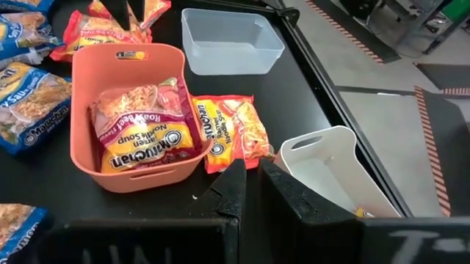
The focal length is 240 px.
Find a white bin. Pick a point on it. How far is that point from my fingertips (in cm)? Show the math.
Where the fingertips would meet: pixel (256, 172), depth ≈ 10.9 cm
White bin: pixel (322, 163), depth ≈ 39.0 cm
Ahead = object depth - fingertip depth = 39.0 - 10.9 = 28.1 cm
Right of the fingertips ≈ 13.4 cm
Down from the fingertips ≈ 3.5 cm
Total distance = √(ahead² + right² + down²) = √(28.1² + 13.4² + 3.5²) = 31.3 cm
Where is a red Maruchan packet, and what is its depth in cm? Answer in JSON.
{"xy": [90, 30], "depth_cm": 39.5}
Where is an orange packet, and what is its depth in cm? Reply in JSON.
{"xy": [232, 125], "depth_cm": 35.2}
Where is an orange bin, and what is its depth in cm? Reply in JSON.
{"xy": [103, 72], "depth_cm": 31.7}
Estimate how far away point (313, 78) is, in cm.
53.2
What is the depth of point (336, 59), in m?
2.387
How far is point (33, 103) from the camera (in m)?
0.295
